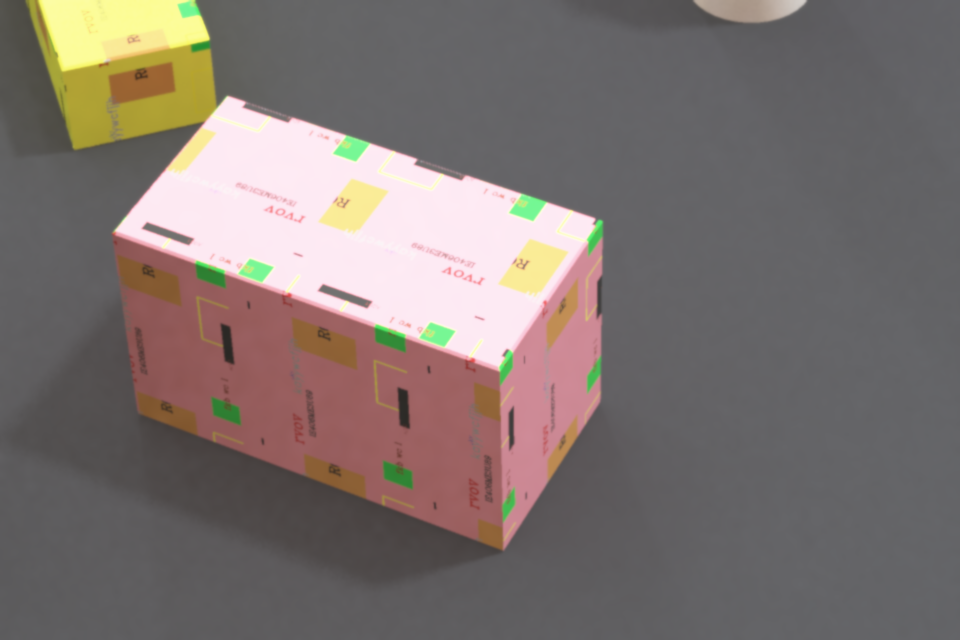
Depth to the box at x=363, y=318, please. Use millimetres. Write numbers in words.
Answer:
Eight hundred sixty-one millimetres.
Is point x=344, y=398 at less than 1600 millimetres from the camera?
Answer:
Yes.
How far does the camera sit from point x=206, y=106? Use millimetres. Write numbers in words.
Answer:
One thousand thirty millimetres.
Where along the depth axis is point x=429, y=393, counting from the camera? Use millimetres. Write numbers in words.
Answer:
Eight hundred sixty-eight millimetres.
Checking: how far is point x=99, y=269 from my camera right now? Use millimetres. Write numbers in words.
Answer:
Nine hundred eighty-seven millimetres.
So how far away from us is point x=286, y=322 in this picture? Use millimetres. Write numbers in words.
Answer:
Eight hundred seventy-seven millimetres.
